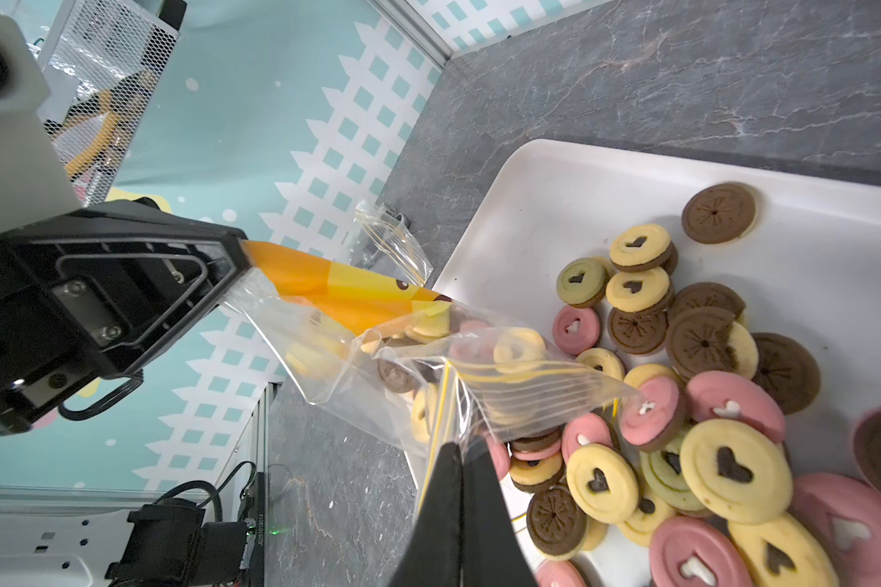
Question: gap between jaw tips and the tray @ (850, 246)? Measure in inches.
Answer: 6.9

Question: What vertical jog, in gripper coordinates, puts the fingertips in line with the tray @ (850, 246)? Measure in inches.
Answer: 1.4 up

